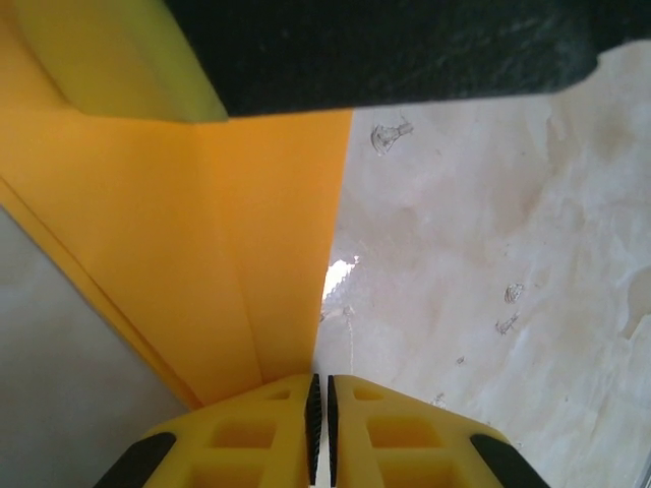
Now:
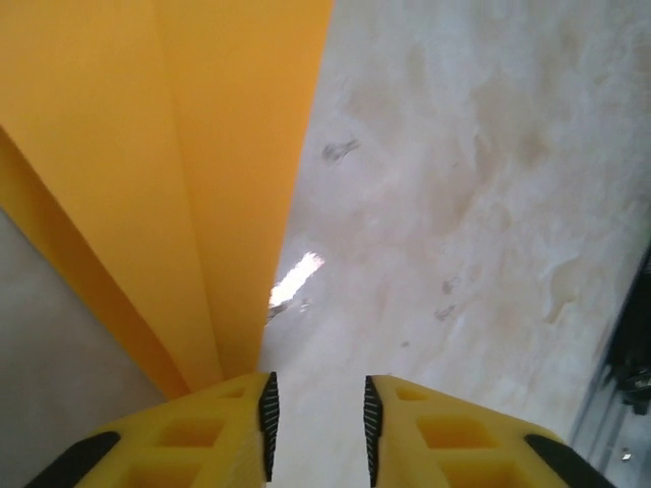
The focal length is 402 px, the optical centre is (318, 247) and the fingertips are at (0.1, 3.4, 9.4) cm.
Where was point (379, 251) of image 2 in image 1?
[433, 253]
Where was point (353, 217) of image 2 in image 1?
[403, 213]
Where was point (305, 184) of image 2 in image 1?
[348, 174]
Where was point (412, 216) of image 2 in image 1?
[471, 212]
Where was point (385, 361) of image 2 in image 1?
[436, 378]
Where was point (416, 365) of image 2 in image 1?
[472, 384]
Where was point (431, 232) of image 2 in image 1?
[493, 231]
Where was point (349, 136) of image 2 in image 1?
[400, 119]
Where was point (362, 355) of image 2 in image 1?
[411, 372]
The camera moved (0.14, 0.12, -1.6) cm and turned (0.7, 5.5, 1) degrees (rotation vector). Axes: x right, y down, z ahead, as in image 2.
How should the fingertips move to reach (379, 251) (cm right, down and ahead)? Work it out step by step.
Match in image 1: (433, 253)
Lens distortion: small
With the camera's turn undone = (433, 253) rotated by (-0.7, -5.5, -1) degrees = (392, 256)
Shift in x = 392 - 379 = 13 px
Pixels from centre = 392 - 318 = 74 px
Depth = (focal length × move right - pixels from centre × move ahead) / shift = (402 × 0.14 - 74 × (-1.6)) / 13 = (56.28 - (-118.4)) / 13 = 174.68 / 13 = 13.4 cm
Right of the camera = (x - centre x) × depth / focal length = (379 - 318) × 13.4 / 402 = 2.0 cm
Down from the camera = (y - centre y) × depth / focal length = (251 - 247) × 13.4 / 402 = 0.1 cm
Offset = (right, down, depth) - fingertips = (2.0, 0.1, 13.4) - (0.1, 3.4, 9.4) = (1.9, -3.3, 4.0) cm
If I closed now, would that point be between the fingertips? no
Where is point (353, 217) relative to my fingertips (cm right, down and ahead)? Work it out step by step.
Match in image 1: (403, 213)
Lens distortion: small
With the camera's turn undone = (403, 213) rotated by (-0.7, -5.5, -1) degrees = (363, 217)
Shift in x = 363 - 353 = 10 px
Pixels from centre = 363 - 318 = 45 px
Depth = (focal length × move right - pixels from centre × move ahead) / shift = (402 × 0.14 - 45 × (-1.6)) / 10 = (56.28 - (-72)) / 10 = 128.28 / 10 = 12.8 cm
Right of the camera = (x - centre x) × depth / focal length = (353 - 318) × 12.8 / 402 = 1.1 cm
Down from the camera = (y - centre y) × depth / focal length = (217 - 247) × 12.8 / 402 = -1.0 cm
Offset = (right, down, depth) - fingertips = (1.1, -1.0, 12.8) - (0.1, 3.4, 9.4) = (1.0, -4.4, 3.4) cm
If I closed now, would that point be between the fingertips? no
